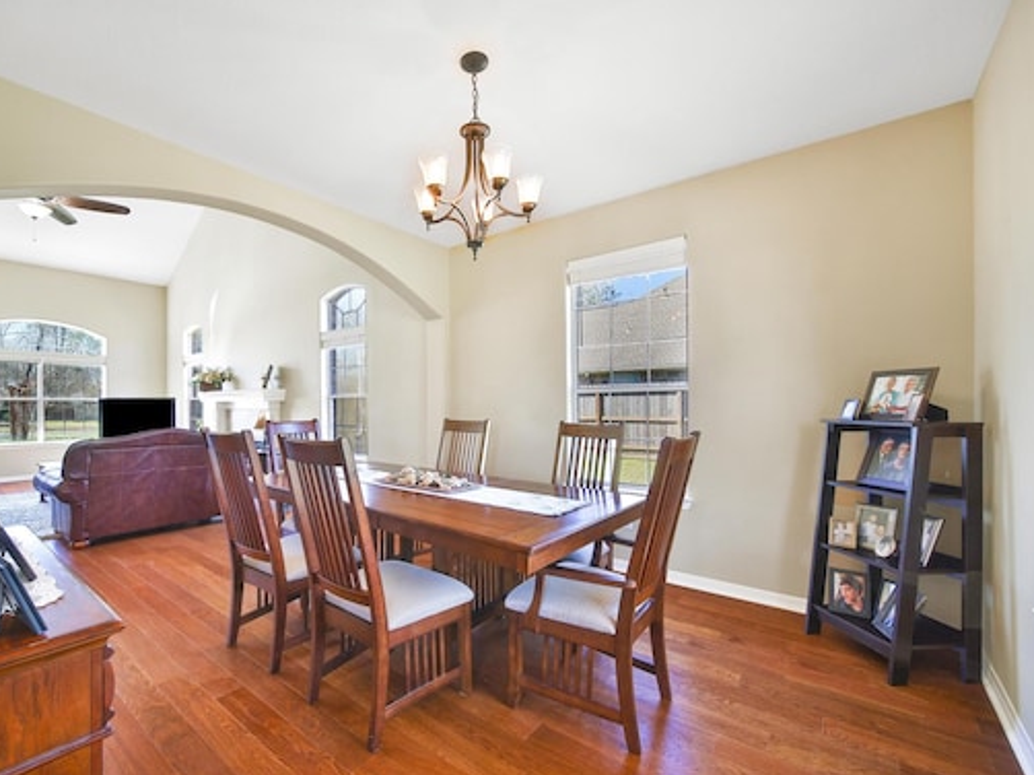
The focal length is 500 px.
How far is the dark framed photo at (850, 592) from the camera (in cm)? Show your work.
Edges: (847, 569), (847, 615)
Real size ≈ 22.5 cm
Size in pixels = 615 − 569 = 46 px
Distance = focal length × real size / size in pixels = 500 × 22.5 / 46 = 244.6 cm
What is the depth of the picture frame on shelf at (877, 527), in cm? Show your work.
Edges: (877, 506), (877, 556)
Real size ≈ 23.4 cm
Size in pixels = 556 − 506 = 50 px
Distance = focal length × real size / size in pixels = 500 × 23.4 / 50 = 234.0 cm
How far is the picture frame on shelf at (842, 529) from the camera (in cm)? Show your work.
Edges: (842, 509), (842, 548)
Real size ≈ 19.1 cm
Size in pixels = 548 − 509 = 39 px
Distance = focal length × real size / size in pixels = 500 × 19.1 / 39 = 244.9 cm
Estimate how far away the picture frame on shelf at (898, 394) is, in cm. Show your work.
Edges: (859, 400), (929, 400)
Real size ≈ 32.3 cm
Size in pixels = 929 − 859 = 70 px
Distance = focal length × real size / size in pixels = 500 × 32.3 / 70 = 230.7 cm
